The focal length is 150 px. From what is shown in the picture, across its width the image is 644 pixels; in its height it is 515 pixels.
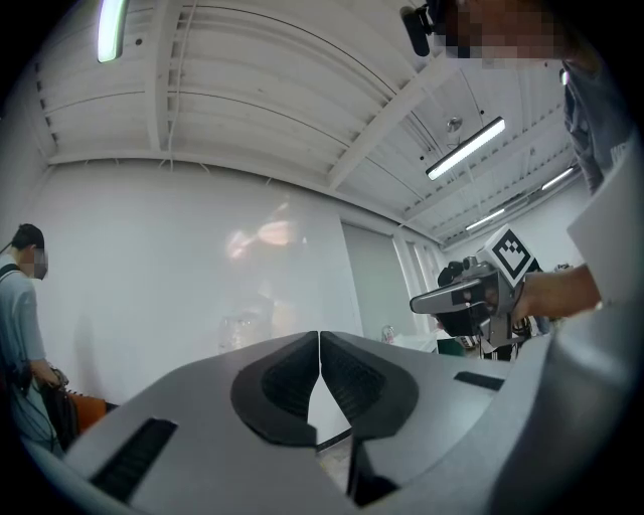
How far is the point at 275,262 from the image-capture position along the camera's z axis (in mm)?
1229

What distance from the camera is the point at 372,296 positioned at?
180.0 cm

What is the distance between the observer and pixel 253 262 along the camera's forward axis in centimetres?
113.7

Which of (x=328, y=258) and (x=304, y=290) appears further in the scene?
(x=328, y=258)

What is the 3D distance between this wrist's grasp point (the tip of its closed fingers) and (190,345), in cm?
113.9

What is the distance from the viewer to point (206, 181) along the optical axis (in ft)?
3.798

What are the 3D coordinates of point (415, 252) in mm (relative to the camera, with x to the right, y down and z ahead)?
(2042, -93, 2976)

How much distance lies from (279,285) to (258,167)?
44.82 inches

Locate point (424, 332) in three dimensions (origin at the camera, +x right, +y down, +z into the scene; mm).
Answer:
(1677, 1223, 2035)

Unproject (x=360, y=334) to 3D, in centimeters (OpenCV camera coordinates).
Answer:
(39.0, 75.4, 135.9)

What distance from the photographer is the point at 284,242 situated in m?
1.342

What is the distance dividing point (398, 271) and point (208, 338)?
2.585m

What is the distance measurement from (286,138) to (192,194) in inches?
39.51

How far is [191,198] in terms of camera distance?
1.031 meters

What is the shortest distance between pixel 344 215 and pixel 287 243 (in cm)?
102.3

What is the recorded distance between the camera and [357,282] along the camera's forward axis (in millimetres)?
1759

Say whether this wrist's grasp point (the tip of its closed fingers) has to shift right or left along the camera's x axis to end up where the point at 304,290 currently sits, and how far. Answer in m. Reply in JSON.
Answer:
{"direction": "left", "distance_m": 0.146}

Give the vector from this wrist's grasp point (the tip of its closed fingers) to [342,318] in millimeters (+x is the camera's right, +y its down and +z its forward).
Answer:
(194, 511, 1223)

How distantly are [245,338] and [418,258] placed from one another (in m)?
3.394

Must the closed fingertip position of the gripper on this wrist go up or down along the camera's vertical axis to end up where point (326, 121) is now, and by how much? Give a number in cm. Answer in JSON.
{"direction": "up", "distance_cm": 129.3}

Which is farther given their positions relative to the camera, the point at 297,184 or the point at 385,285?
the point at 385,285

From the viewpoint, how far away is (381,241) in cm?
242.8

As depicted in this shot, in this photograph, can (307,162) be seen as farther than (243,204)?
Yes

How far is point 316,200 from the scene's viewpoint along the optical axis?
179.5 cm

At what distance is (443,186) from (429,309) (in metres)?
2.834
